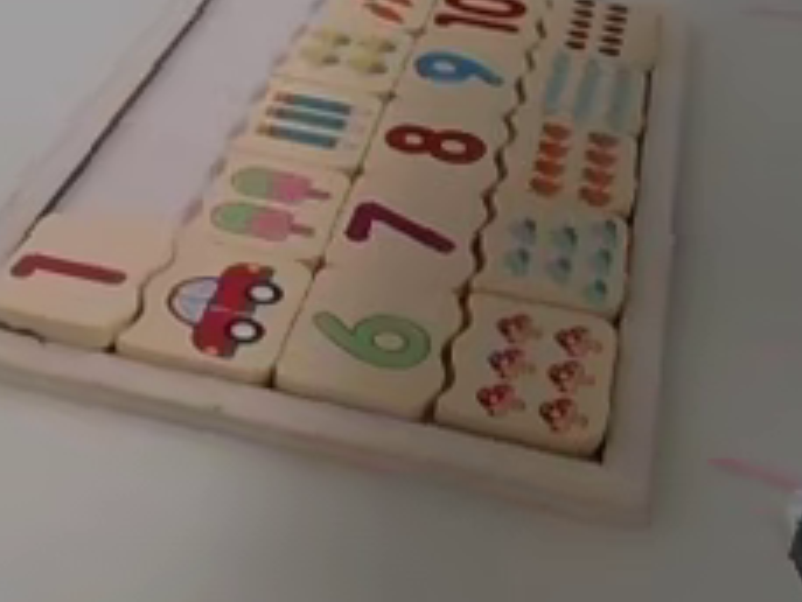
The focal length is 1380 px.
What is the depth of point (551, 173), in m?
0.29
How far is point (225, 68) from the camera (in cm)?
32.5
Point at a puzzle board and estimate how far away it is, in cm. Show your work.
Pixel: (425, 166)
Edge pixels: (63, 138), (672, 273)
Size in pixels = √((672 - 63)² + (273 - 138)²) = 624 px
Real size ≈ 12.8 cm
Depth = focal length · real size / size in pixels = 1380 · 12.8 / 624 = 28.3 cm
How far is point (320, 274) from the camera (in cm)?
25.7
